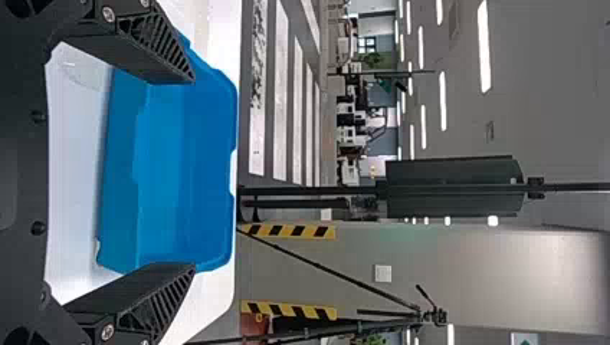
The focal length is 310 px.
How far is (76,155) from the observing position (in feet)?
1.095

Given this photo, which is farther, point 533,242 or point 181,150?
point 533,242

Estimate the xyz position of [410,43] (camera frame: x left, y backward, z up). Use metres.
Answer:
(-2.361, -7.282, 2.984)

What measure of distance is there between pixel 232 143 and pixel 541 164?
344.2cm

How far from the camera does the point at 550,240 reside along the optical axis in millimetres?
2207

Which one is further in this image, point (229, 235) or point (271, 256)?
point (271, 256)

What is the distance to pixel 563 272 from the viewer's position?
217.2 cm

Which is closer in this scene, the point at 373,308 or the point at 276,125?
the point at 373,308

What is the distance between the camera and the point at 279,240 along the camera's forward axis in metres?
2.601

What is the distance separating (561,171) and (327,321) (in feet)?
7.902

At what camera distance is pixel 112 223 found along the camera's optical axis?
1.119 ft

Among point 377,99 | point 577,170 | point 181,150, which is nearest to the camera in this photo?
point 181,150

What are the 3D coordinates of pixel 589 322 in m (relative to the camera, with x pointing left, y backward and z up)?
(-1.899, -2.118, -1.034)

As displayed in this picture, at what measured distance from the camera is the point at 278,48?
148.58 inches

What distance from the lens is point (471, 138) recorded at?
196.81 inches

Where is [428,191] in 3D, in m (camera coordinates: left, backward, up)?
(-0.643, -1.698, -0.114)

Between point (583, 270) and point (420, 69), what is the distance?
5.793 metres

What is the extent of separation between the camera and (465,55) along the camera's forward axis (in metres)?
5.300

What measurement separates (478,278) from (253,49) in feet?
8.986

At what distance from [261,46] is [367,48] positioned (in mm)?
5181

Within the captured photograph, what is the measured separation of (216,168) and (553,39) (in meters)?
3.576

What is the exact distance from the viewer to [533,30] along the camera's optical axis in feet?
10.662

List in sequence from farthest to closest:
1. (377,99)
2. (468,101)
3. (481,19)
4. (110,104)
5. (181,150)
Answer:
(377,99) > (468,101) > (481,19) > (181,150) > (110,104)
